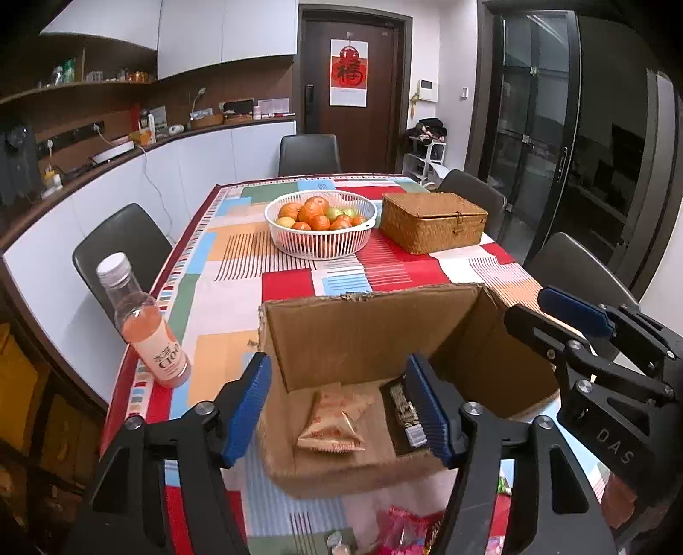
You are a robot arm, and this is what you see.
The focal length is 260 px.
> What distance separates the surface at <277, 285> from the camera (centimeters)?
47.1 centimeters
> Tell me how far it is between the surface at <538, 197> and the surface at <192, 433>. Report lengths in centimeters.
179.2 centimeters
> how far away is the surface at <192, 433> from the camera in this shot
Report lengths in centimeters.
6.4 centimeters
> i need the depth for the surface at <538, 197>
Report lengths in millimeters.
1185 millimeters
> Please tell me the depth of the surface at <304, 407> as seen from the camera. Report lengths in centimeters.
28.3 centimeters
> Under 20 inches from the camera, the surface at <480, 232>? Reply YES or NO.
NO
